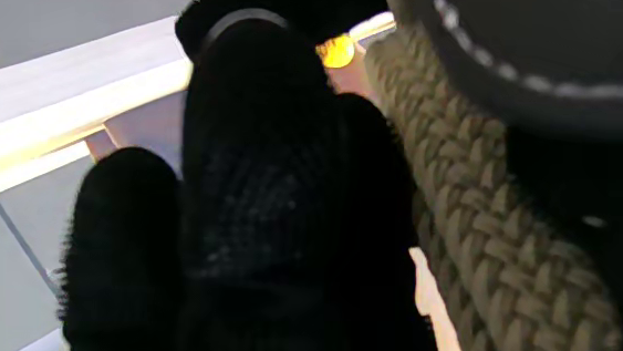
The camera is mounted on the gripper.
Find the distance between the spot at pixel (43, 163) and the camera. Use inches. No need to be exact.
16 in
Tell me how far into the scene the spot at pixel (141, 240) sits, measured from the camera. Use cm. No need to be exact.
10 cm
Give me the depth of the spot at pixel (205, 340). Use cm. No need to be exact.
8 cm
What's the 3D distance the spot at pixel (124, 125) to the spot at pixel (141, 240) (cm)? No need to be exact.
35 cm
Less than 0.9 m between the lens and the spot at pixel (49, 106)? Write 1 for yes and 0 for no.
1
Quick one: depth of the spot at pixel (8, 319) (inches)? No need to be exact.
14 in
